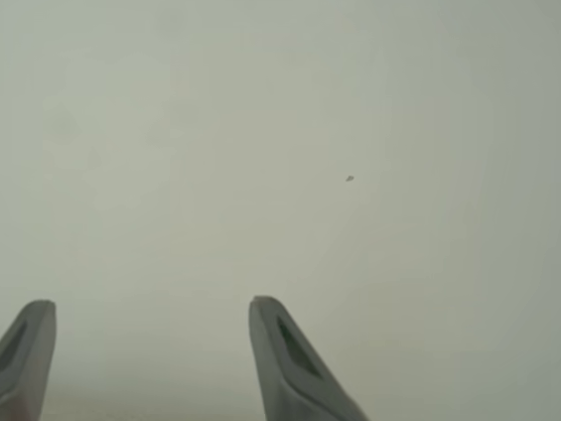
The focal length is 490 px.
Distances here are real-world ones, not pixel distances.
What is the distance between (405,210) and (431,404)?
232 mm

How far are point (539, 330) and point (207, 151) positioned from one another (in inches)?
15.49

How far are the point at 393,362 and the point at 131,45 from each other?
41.3 cm

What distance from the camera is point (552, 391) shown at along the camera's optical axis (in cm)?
58.0

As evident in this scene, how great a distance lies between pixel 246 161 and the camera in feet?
1.54

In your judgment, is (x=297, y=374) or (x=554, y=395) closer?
(x=297, y=374)

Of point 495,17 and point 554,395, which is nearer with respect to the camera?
point 495,17

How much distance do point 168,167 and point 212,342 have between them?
0.19m

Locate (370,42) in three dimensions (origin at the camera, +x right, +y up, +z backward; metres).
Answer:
(0.071, 0.138, -0.461)

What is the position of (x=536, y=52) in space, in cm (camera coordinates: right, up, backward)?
(20.8, 12.8, -48.3)

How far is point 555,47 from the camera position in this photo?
0.48 meters

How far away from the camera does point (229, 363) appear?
0.52 m

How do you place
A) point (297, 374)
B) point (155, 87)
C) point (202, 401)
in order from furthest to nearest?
point (202, 401) → point (155, 87) → point (297, 374)

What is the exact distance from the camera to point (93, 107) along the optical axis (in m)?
0.43

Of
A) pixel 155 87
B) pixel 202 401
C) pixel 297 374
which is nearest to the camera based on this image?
pixel 297 374

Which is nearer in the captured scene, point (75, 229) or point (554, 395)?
point (75, 229)

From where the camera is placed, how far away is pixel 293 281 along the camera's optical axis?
50.4cm

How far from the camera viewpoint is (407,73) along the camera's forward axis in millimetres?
472

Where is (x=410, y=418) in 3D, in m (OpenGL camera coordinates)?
(0.149, -0.237, -0.565)

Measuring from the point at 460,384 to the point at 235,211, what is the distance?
0.32 metres

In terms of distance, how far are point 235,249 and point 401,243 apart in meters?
0.16

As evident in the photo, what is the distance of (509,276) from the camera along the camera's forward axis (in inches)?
21.08

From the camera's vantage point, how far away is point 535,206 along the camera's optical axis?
0.52m
